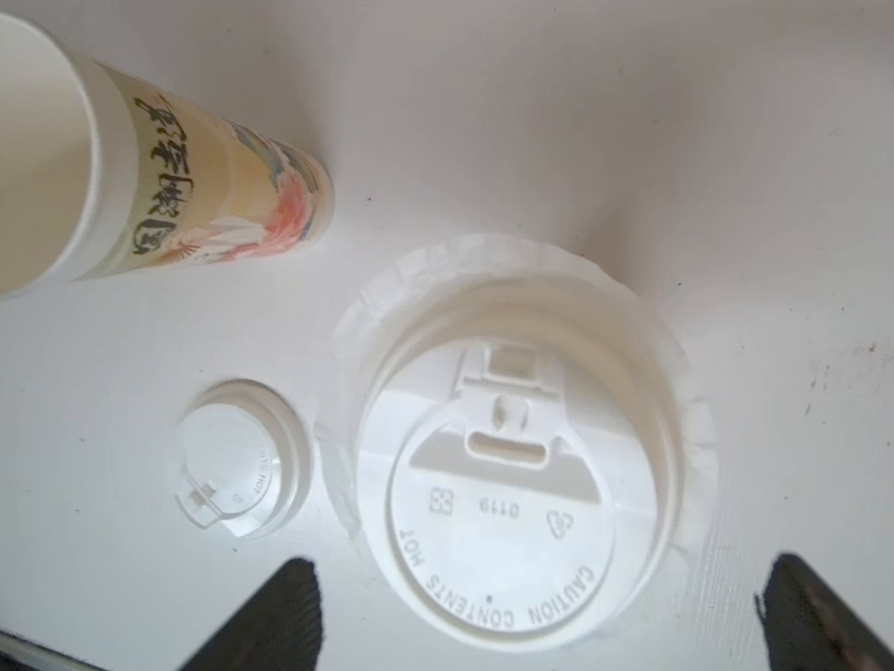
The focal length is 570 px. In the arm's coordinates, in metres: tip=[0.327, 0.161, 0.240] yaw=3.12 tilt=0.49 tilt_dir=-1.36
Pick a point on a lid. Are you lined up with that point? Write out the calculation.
Lid: at (499, 475)
Where the gripper would land: (560, 479)
Offset right in the picture: about -0.016 m
Offset up in the picture: about 0.000 m
Picture right, in the arm's axes = (cos(yaw), sin(yaw)) = (cos(3.12), sin(3.12)) = (-1.000, 0.022)
Picture up, in the arm's axes = (-sin(yaw), cos(yaw)) = (-0.022, -1.000)
Move = offset right * picture right + offset up * picture up = -0.016 * (-1.000, 0.022) + 0.000 * (-0.022, -1.000) = (0.016, 0.000) m
New position = tip + move = (0.327, 0.161) + (0.016, 0.000) = (0.343, 0.161) m
Distance to move = sqrt(0.016^2 + 0.000^2) = 0.016 m
Lined up (within 0.02 m)? 0.016 < 0.02, so yes
